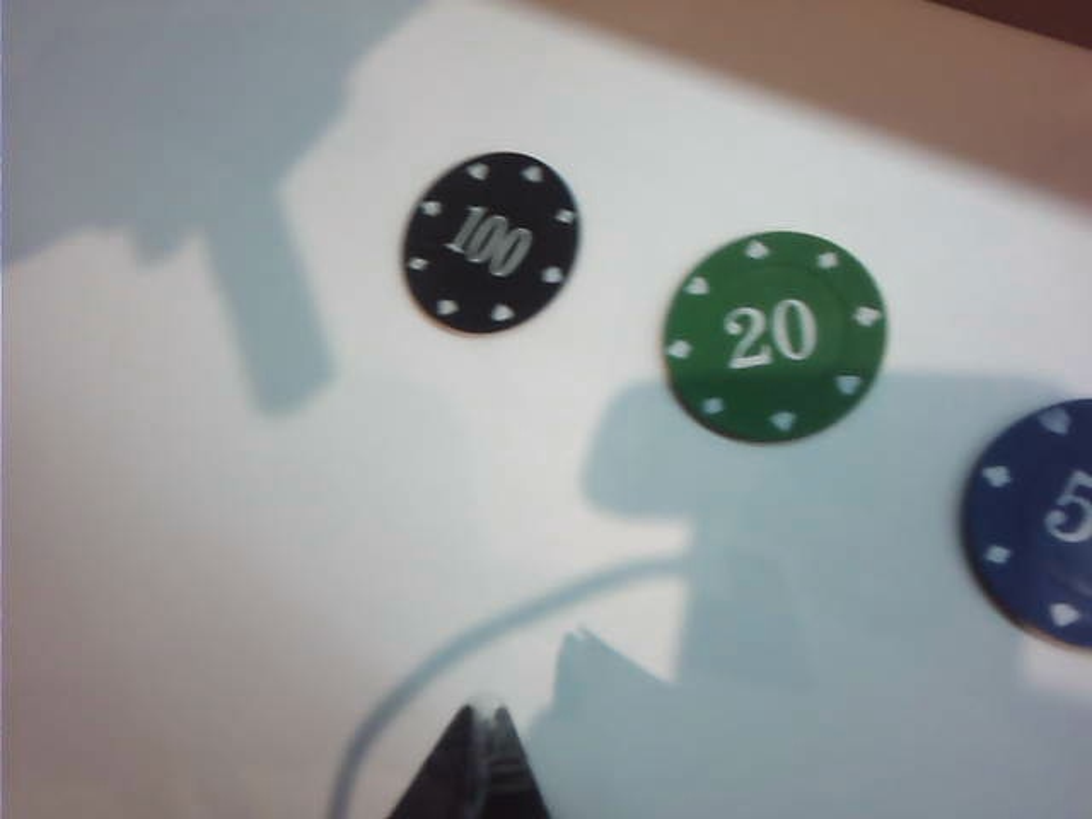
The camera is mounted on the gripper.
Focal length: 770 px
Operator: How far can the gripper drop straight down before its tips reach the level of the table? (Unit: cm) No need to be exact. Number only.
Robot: 5
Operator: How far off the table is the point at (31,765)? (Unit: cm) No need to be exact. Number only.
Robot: 0
